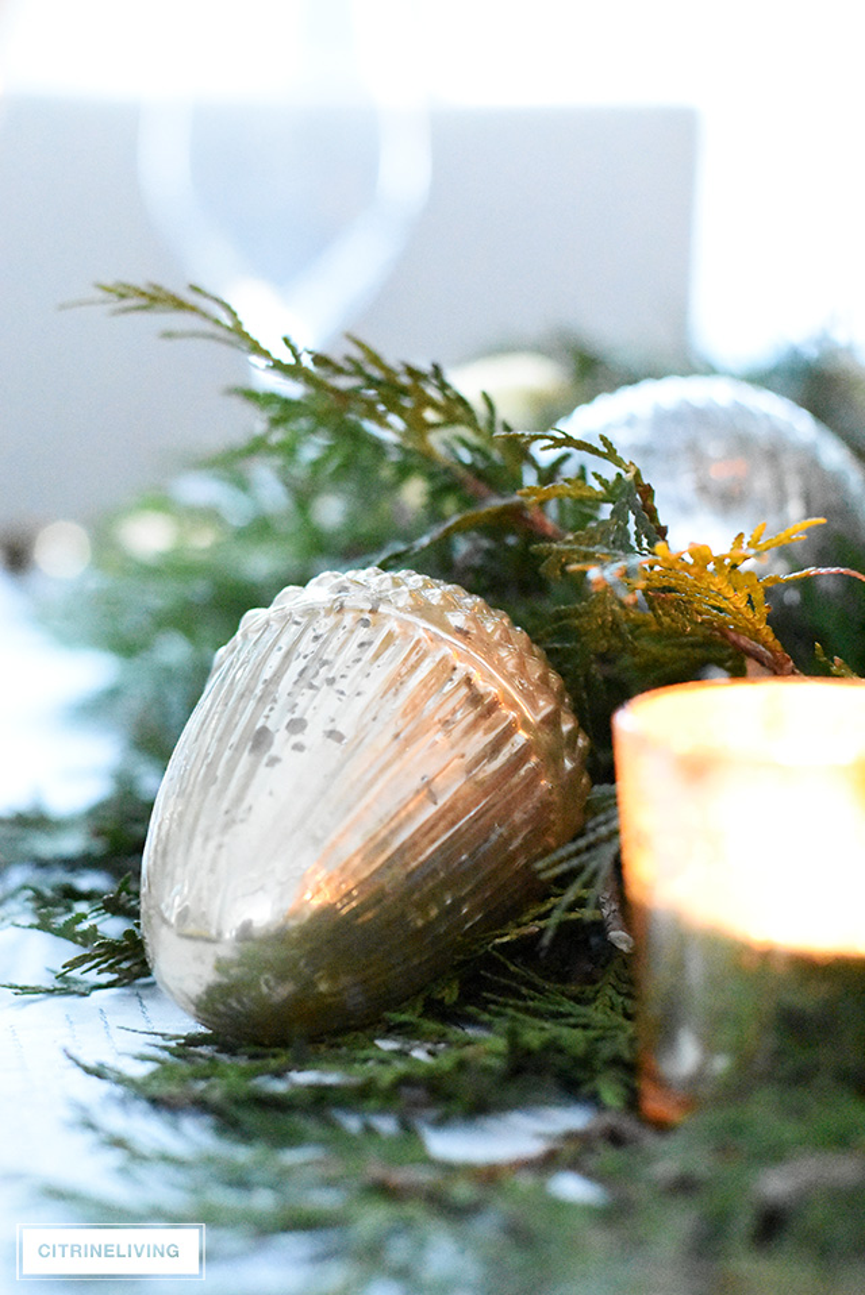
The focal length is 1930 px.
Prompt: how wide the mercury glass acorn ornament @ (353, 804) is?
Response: The mercury glass acorn ornament @ (353, 804): about 88 millimetres.

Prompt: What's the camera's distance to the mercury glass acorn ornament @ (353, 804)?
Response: Roughly 329 millimetres.

